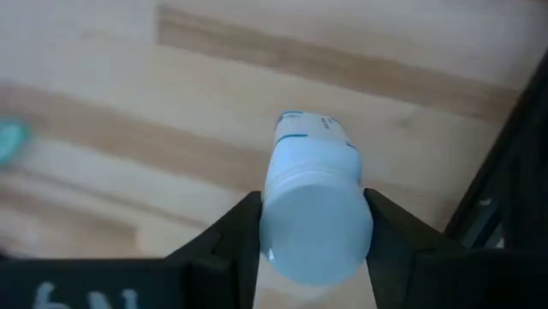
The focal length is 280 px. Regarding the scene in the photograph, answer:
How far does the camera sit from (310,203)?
3.26 inches

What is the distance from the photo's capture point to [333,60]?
0.162m

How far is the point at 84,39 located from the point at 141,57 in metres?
0.042

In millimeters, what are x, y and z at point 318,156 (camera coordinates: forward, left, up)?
(97, -15, 0)

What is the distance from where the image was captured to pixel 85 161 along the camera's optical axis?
0.226m

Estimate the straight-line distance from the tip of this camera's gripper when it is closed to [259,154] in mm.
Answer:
91

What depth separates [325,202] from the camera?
8.2 centimetres

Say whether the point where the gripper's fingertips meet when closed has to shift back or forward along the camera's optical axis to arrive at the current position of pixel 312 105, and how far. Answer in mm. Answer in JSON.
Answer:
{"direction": "forward", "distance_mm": 66}

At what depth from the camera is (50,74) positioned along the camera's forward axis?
19.9cm

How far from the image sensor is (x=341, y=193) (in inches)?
3.21

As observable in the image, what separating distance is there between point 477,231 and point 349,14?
0.154 meters

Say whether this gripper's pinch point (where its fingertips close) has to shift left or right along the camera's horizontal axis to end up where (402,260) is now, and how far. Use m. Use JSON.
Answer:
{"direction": "right", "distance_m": 0.019}

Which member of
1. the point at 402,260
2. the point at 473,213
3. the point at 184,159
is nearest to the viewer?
the point at 402,260

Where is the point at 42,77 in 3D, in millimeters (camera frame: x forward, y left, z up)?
(201, 173, 58)

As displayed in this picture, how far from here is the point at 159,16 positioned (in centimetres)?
16.9

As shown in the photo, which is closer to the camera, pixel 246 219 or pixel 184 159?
pixel 246 219

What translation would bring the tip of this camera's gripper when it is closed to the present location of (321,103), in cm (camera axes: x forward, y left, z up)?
(6.4, -1.8, 5.2)

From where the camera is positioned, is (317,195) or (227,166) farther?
(227,166)

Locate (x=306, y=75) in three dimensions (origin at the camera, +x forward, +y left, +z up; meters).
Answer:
(0.168, -0.019, 0.049)

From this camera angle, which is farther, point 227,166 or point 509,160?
point 227,166

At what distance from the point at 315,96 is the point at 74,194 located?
0.746 ft

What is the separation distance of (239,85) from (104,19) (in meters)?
0.097

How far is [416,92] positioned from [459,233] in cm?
9.9

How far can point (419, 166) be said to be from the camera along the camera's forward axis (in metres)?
0.178

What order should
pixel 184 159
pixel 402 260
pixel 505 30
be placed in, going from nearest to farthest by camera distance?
pixel 402 260 < pixel 505 30 < pixel 184 159

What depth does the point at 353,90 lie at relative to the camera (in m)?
0.167

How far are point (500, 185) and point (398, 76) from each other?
8.7 centimetres
